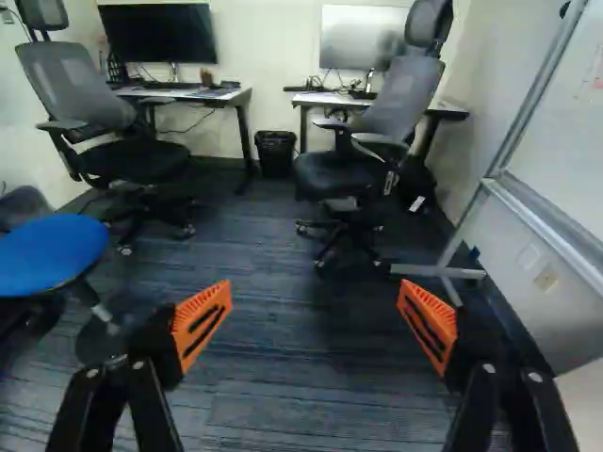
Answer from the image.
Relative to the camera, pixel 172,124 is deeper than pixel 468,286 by 92.5 centimeters.
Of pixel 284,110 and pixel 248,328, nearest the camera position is pixel 248,328.
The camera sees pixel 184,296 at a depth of 119.2 centimeters.
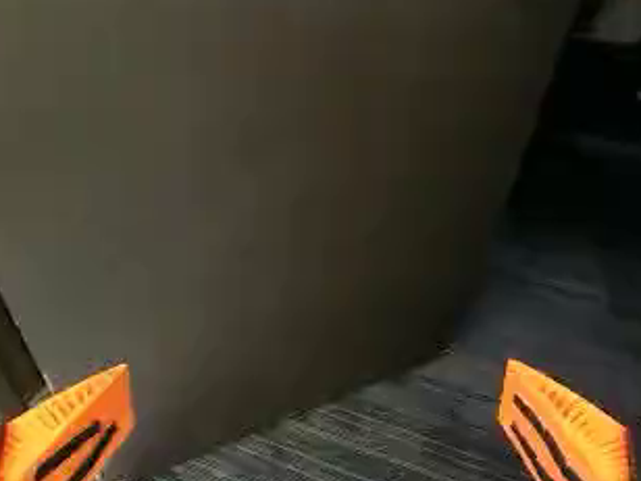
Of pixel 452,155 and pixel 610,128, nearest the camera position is pixel 452,155.
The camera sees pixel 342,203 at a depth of 82.9 centimeters.
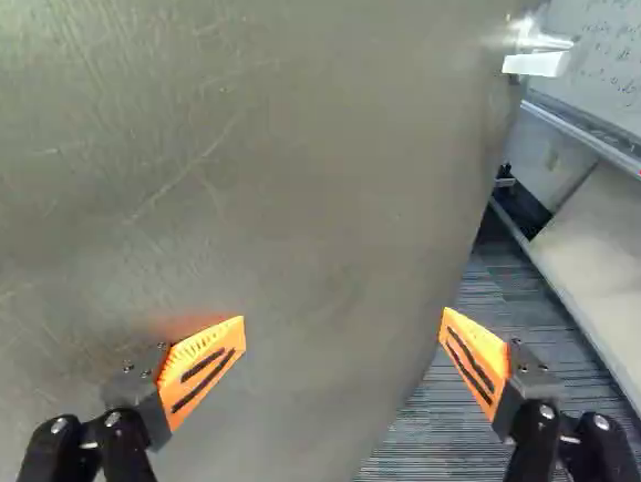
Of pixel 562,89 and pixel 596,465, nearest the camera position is pixel 596,465.
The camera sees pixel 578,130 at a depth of 89.0 centimeters.
